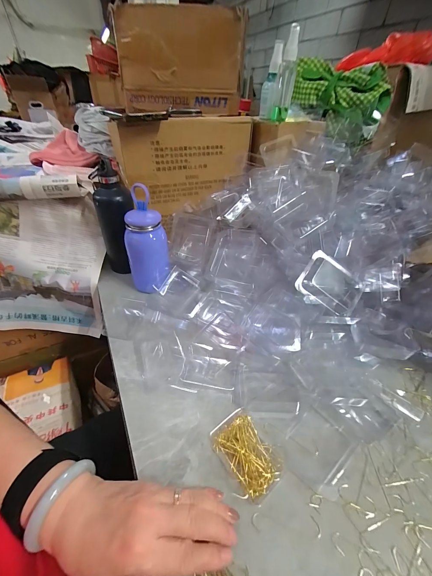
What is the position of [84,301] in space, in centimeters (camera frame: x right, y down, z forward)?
(-28.3, 3.0, 51.2)

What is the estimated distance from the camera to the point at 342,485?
0.25 metres

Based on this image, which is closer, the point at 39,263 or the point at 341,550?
the point at 341,550

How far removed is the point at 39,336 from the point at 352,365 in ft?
2.42

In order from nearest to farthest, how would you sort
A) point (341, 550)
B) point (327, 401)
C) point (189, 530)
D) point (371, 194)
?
point (189, 530), point (341, 550), point (327, 401), point (371, 194)

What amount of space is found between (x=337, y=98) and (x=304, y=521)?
700 mm

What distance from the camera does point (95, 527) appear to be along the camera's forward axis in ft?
0.60

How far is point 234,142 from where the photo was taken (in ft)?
1.72

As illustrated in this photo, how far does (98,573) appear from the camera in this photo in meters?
0.17

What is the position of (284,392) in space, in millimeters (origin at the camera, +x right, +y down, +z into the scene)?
(93, 143, 327)

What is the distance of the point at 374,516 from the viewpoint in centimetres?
23.1

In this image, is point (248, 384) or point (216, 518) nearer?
point (216, 518)

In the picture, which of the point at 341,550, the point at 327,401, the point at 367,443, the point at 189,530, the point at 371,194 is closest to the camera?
the point at 189,530

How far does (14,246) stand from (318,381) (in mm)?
608

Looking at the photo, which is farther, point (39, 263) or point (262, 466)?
point (39, 263)

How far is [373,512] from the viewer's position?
234 millimetres

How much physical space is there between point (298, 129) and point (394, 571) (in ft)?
2.14

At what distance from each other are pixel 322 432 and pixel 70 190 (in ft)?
1.80

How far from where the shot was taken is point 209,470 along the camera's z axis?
25.3 cm

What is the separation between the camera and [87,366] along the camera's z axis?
0.75 metres

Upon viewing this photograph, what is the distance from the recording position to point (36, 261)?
19.31 inches

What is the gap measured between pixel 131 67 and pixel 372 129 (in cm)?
61.6

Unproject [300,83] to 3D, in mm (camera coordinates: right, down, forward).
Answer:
(181, -440, 531)
